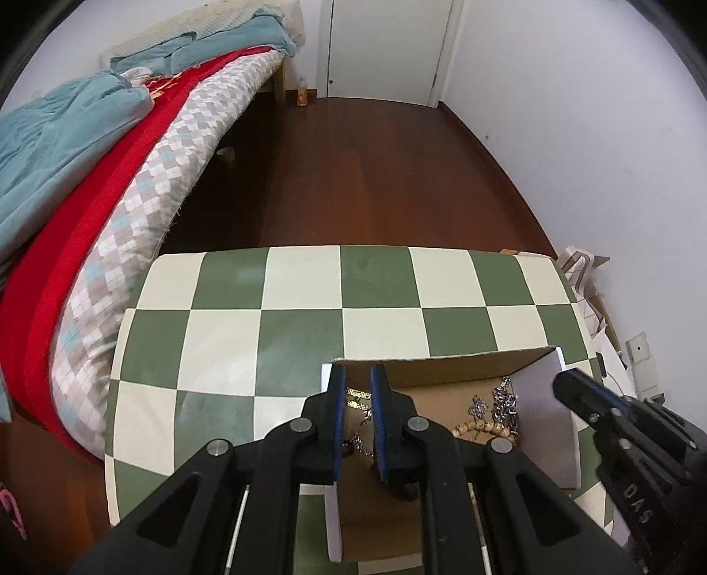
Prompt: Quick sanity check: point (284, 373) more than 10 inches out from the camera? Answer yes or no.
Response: No

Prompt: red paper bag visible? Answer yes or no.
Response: No

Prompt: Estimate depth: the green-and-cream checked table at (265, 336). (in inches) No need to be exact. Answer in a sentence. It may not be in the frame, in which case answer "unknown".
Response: The green-and-cream checked table at (265, 336) appears at a camera distance of 9 inches.

